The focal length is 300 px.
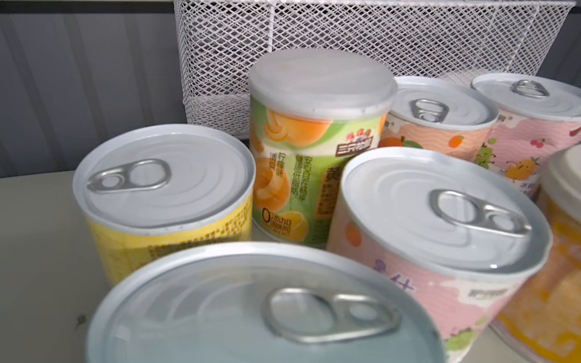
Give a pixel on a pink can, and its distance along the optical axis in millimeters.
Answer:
(438,231), 115 millimeters

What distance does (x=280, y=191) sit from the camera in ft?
0.536

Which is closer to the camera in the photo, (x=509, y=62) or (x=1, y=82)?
(x=1, y=82)

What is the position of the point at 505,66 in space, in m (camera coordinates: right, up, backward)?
(0.219, 0.111, -0.349)

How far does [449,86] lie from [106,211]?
0.236 meters

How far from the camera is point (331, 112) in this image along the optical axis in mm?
135

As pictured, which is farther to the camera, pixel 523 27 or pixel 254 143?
pixel 523 27

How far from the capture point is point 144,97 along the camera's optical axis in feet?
1.137

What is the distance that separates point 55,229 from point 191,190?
11.8cm

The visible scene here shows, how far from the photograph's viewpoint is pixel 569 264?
124mm

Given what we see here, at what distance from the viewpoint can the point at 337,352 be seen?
0.072 metres

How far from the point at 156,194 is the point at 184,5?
0.547 ft

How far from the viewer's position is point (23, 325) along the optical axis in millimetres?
123

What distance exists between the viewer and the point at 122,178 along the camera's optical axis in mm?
119

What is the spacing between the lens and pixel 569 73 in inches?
24.01

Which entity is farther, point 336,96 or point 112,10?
point 112,10

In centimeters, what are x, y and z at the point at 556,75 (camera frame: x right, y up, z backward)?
(45.8, 17.0, -59.9)

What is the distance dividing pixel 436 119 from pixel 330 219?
0.283ft

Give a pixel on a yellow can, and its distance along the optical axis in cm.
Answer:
[163, 194], 11.5 cm
